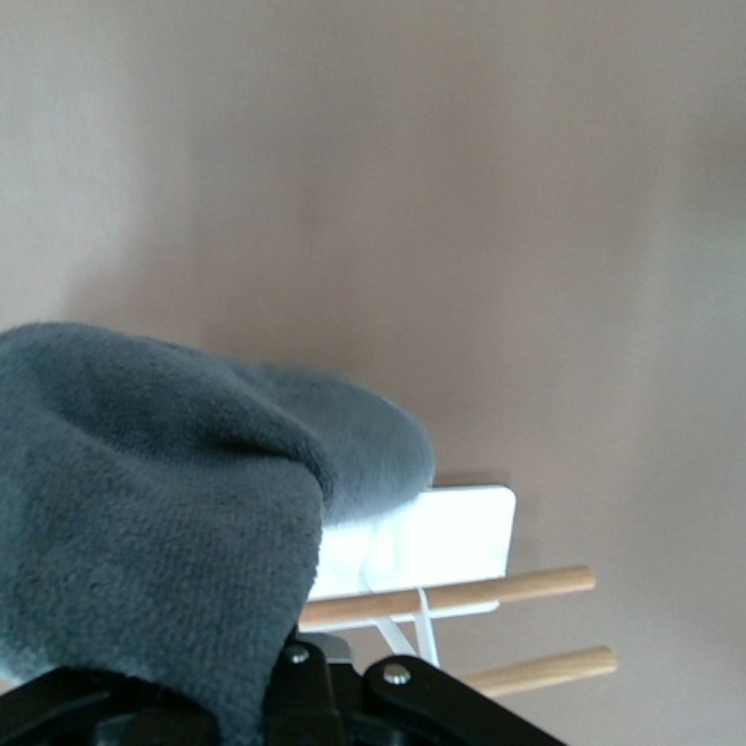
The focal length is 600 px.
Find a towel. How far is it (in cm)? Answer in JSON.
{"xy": [145, 513], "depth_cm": 11.1}
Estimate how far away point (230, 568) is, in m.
0.11
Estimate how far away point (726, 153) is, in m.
0.45
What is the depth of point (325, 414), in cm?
21.5
